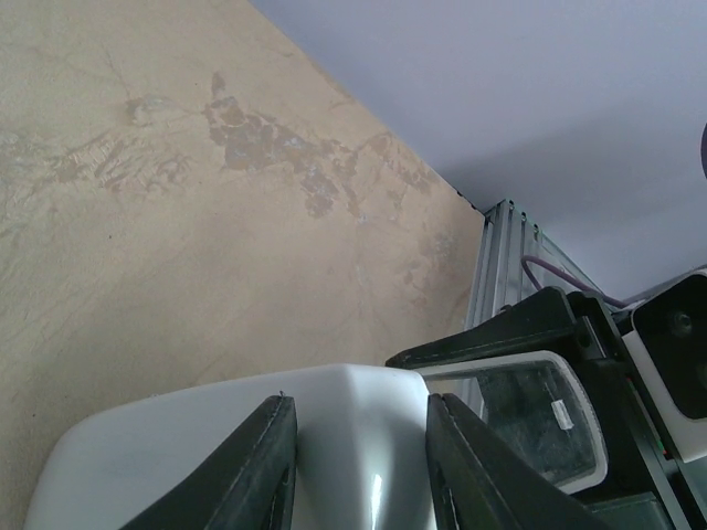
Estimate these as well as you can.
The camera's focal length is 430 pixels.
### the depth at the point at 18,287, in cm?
Approximately 24 centimeters

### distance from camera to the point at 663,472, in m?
Approximately 0.15 meters

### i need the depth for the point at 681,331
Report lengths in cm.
Approximately 15 centimeters

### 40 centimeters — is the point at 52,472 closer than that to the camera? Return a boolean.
True

